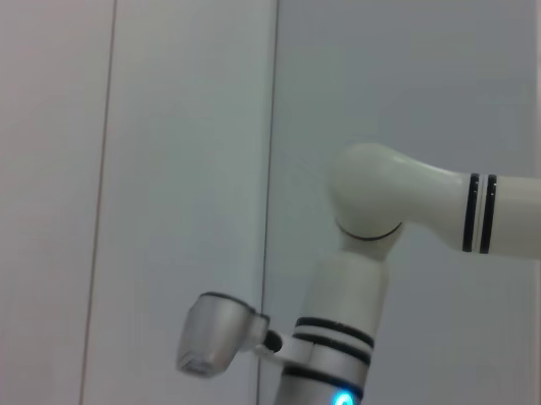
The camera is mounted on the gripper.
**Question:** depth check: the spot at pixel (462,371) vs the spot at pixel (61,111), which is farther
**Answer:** spot at pixel (462,371)

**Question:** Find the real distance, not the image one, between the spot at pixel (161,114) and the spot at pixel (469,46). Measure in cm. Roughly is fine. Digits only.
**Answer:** 42

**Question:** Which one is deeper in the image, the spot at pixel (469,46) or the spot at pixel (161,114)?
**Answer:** spot at pixel (469,46)

